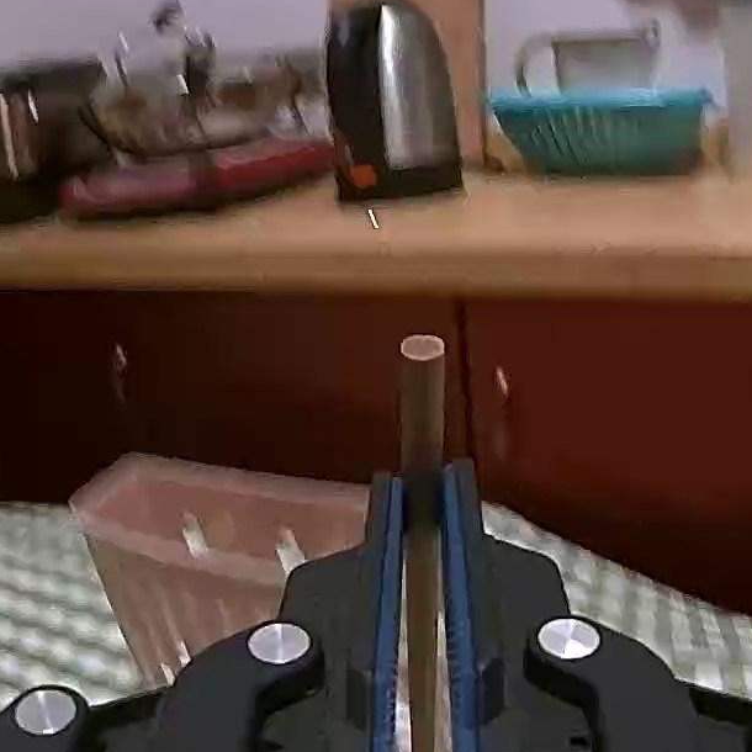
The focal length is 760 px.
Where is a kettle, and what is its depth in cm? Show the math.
Pixel: (388, 89)
Endpoints: (328, 104), (452, 89)
Apparent size = √((452 − 328)² + (104 − 89)²) = 125 px
Physical size ≈ 13.9 cm
Depth = focal length × physical size ÷ apparent size = 760 × 13.9 ÷ 125 = 84.5 cm
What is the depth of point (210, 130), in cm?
93.4
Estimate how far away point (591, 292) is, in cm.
60.8
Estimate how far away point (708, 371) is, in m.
0.599
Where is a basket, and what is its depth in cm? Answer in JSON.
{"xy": [600, 128], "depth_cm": 84.2}
